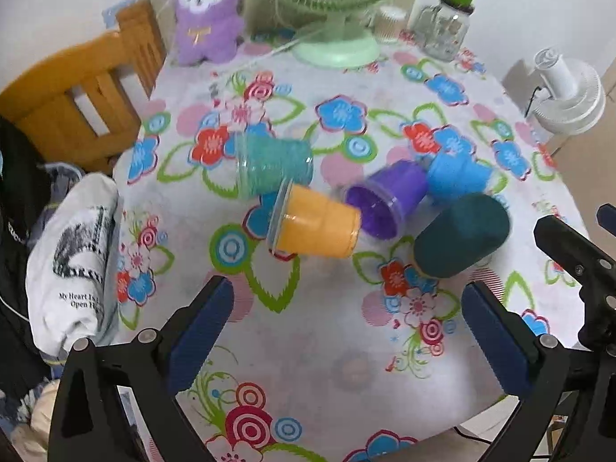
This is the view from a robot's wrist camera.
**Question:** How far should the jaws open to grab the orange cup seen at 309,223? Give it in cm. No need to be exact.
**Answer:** 6 cm

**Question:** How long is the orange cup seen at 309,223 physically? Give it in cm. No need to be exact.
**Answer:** 8 cm

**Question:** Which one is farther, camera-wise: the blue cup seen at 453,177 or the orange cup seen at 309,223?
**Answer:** the blue cup

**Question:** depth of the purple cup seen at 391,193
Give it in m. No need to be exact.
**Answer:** 0.25 m

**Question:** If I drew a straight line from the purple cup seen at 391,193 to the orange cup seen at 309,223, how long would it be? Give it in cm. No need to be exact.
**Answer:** 8 cm

